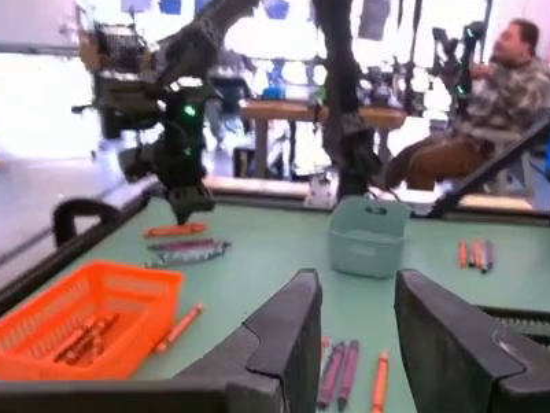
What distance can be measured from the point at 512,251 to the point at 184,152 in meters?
0.496

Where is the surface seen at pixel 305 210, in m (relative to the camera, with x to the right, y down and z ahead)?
(0.056, 0.008, 0.793)

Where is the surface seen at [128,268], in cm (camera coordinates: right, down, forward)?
(-15.3, 6.5, 48.2)

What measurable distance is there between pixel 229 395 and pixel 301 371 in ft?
0.120

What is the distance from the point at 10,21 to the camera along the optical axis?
3369mm

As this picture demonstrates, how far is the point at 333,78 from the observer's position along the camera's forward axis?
681 millimetres

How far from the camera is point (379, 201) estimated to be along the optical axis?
66.6cm

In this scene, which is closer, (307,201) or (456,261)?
(456,261)

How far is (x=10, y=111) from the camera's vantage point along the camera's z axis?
3.603 metres

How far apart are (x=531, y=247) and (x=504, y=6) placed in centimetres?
279.2

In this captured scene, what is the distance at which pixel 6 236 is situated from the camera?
2170 millimetres

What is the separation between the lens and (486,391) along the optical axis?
2.27 inches

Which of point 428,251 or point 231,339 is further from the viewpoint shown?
point 428,251

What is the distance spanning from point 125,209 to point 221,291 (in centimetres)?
28.6

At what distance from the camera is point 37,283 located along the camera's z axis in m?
0.539

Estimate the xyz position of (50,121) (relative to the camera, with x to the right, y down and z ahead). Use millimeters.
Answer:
(-1739, -660, 3633)

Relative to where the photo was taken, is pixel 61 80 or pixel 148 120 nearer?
pixel 148 120

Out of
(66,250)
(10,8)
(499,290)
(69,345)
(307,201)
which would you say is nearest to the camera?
(69,345)

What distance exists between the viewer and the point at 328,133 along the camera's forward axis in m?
0.724

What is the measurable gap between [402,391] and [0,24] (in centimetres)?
392.8

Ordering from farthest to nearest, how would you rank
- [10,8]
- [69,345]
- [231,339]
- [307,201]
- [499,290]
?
[10,8] > [307,201] > [499,290] > [69,345] > [231,339]

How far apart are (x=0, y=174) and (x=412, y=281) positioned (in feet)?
11.392

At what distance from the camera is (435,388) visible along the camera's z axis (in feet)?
0.251
